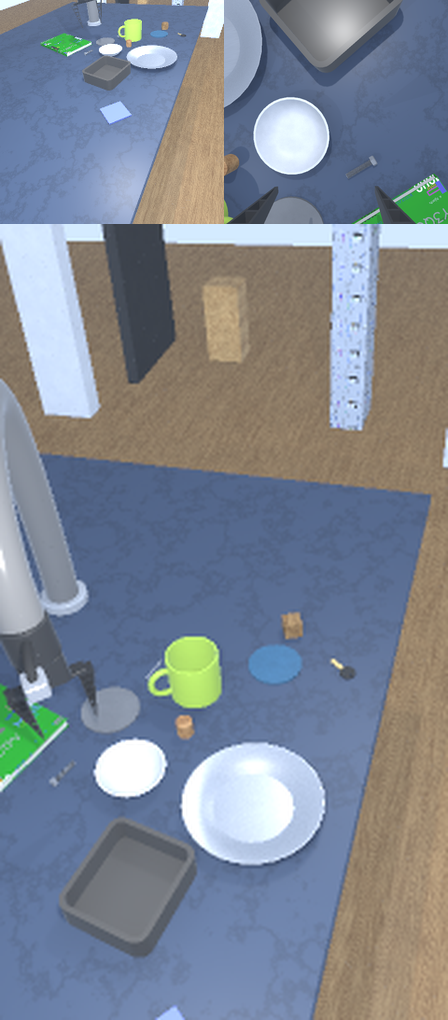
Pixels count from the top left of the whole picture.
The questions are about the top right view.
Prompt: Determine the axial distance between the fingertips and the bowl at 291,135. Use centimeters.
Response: 13.3 centimeters forward.

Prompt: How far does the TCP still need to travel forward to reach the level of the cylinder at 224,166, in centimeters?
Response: Approx. 11.3 centimeters.

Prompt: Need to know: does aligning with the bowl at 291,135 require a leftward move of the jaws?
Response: Yes.

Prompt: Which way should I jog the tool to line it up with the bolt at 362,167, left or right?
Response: Right, as far as I can tell.

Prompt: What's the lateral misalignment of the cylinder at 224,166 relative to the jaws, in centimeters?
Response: About 15.2 centimeters to the left, I think.

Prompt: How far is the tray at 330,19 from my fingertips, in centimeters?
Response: 23.1 centimeters in a straight line.

